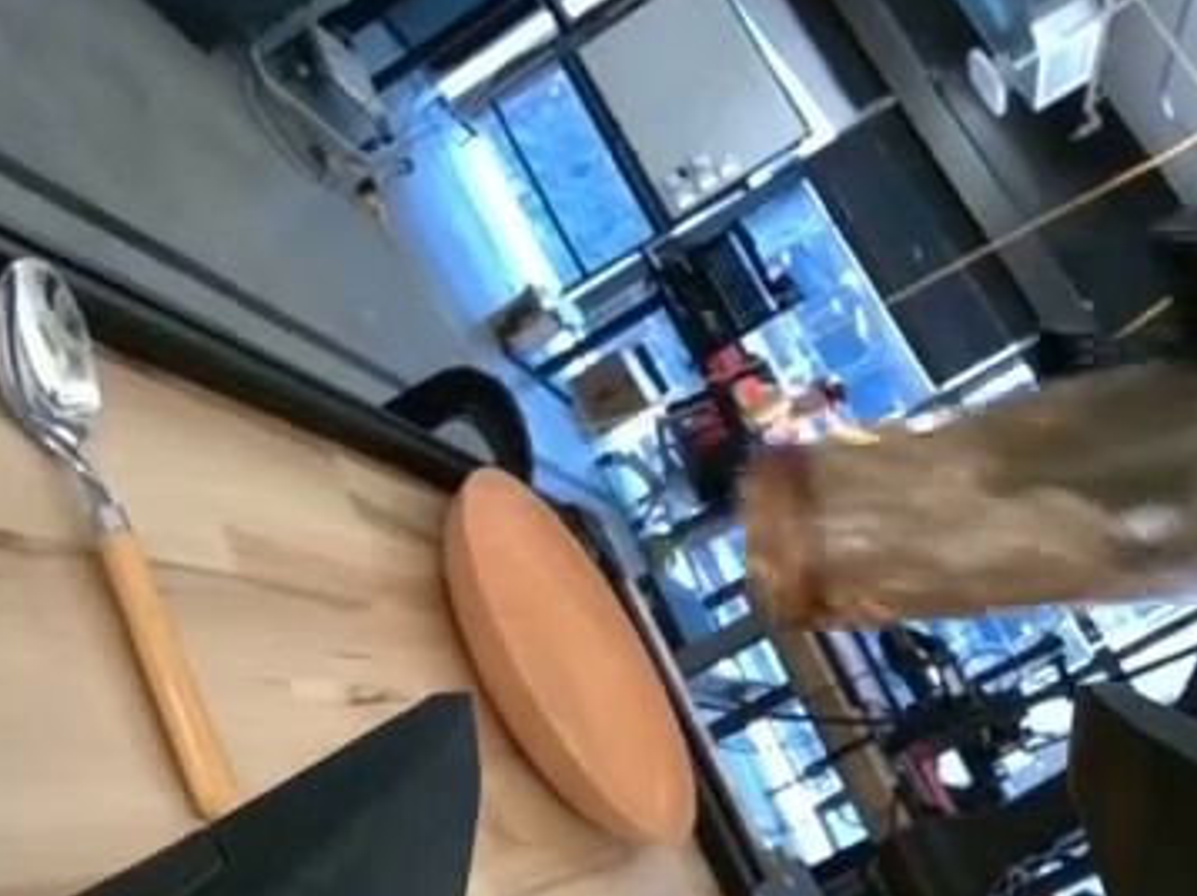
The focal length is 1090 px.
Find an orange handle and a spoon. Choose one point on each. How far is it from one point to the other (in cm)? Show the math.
Orange handle: pixel (172, 683), depth ≈ 33.4 cm
Spoon: pixel (38, 322), depth ≈ 34.4 cm
Gap in the image plane ≈ 12.4 cm
Depth gap = 34.4 − 33.4 = 1.0 cm
Distance = √(gap in the image plane² + depth gap²) = √(12.4² + 1.0²) = 12.4 cm
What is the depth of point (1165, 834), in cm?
8.8
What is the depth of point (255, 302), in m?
2.786
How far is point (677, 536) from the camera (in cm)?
443.6
